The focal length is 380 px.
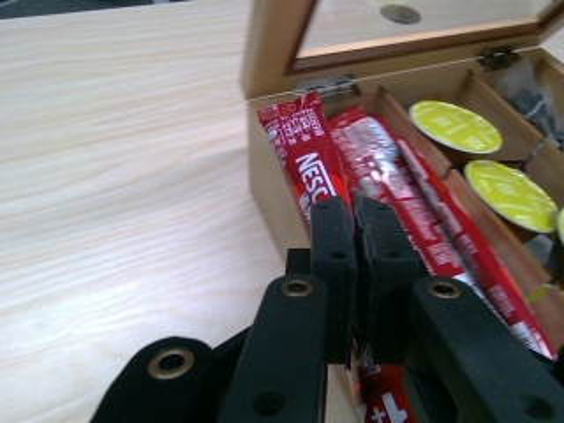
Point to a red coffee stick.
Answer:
(307, 166)

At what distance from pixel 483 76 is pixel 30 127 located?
325 mm

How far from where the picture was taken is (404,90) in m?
0.231

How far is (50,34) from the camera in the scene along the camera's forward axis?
0.373 meters

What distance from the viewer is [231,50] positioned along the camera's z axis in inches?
14.71

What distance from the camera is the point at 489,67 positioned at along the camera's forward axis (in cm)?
24.7

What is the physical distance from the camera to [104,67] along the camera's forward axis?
1.136 feet

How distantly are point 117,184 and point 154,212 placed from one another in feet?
0.119

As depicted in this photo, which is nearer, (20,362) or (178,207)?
(20,362)

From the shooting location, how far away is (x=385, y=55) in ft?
0.699

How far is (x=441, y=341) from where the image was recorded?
0.059m

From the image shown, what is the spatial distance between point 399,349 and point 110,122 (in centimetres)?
28.8

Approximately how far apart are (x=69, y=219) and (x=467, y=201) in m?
0.232

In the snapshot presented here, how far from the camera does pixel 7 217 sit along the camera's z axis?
24.8 cm

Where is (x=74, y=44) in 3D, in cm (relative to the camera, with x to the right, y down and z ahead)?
(-18.7, -15.2, 36.4)

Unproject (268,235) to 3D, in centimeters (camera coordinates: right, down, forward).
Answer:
(-0.8, 1.5, 24.6)

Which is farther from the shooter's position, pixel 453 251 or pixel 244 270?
pixel 244 270

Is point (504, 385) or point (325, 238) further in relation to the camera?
point (325, 238)
